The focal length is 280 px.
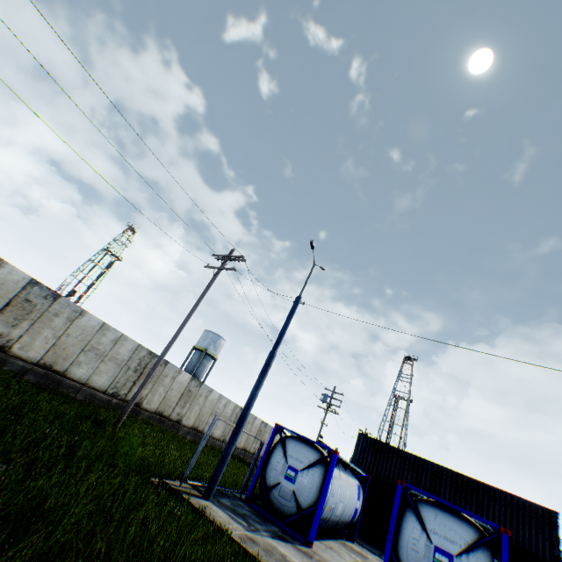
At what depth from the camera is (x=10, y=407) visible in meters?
7.08

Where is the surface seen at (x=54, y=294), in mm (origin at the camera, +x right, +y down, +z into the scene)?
(-10173, 610, 12594)

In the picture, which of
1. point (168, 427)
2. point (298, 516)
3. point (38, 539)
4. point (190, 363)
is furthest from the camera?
point (190, 363)

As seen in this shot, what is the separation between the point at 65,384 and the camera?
13250 millimetres

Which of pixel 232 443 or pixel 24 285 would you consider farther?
pixel 24 285

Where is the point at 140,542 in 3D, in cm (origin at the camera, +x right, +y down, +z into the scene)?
(-234, 433, 466)

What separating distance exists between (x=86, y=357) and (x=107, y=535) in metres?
12.1

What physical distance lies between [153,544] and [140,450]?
5794 millimetres

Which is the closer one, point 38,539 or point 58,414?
point 38,539

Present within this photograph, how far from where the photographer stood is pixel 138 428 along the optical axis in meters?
13.0

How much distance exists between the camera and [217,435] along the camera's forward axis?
22109mm

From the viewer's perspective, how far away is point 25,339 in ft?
39.1

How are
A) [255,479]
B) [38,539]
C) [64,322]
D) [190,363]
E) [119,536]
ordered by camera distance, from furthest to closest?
[190,363] > [64,322] > [255,479] > [119,536] > [38,539]

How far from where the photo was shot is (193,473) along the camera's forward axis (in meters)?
9.78

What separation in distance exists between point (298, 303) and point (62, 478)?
353 inches

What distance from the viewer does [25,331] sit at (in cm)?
1191

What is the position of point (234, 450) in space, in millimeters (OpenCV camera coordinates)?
(-3938, 14512, 24000)

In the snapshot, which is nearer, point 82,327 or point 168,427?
point 82,327

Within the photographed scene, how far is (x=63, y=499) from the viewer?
177 inches

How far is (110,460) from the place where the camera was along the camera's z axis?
25.6 ft

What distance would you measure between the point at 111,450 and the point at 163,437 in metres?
5.79

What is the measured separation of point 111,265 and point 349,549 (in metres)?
83.1

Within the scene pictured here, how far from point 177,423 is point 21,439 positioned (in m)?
14.9
